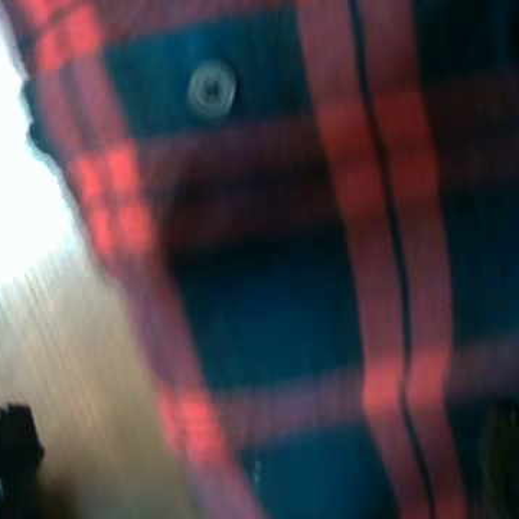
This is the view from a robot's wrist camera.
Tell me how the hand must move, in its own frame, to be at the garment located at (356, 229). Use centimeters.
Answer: 3.1 centimeters right, 2.4 centimeters up, 4.7 centimeters forward
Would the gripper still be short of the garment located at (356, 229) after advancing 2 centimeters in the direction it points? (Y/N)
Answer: Y
